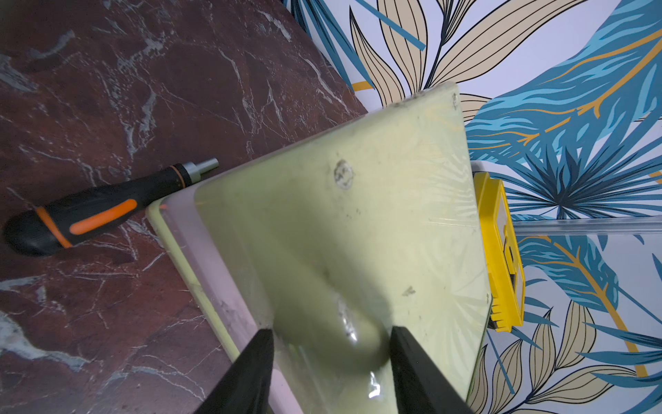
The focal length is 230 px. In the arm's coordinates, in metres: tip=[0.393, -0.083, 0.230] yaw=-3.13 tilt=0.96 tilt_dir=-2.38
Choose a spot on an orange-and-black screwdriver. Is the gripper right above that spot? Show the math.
Orange-and-black screwdriver: at (65, 227)
Where the gripper would land: (330, 337)
Gap right in the picture ≈ -0.084 m
Gap up in the picture ≈ 0.046 m
Picture right, in the arm's axes = (cos(yaw), sin(yaw)) = (cos(-3.13), sin(-3.13)) = (-1.000, -0.012)
Picture up, in the arm's axes = (-sin(yaw), cos(yaw)) = (0.012, -1.000)
Move = gap right * picture right + gap up * picture up = -0.084 * (-1.000, -0.012) + 0.046 * (0.012, -1.000) = (0.085, -0.045) m
New position = tip + move = (0.393, -0.083) + (0.085, -0.045) = (0.478, -0.128) m
Distance to move = sqrt(0.085^2 + (-0.045)^2) = 0.096 m
Lined up (within 0.02 m)? 0.096 >= 0.02, so no
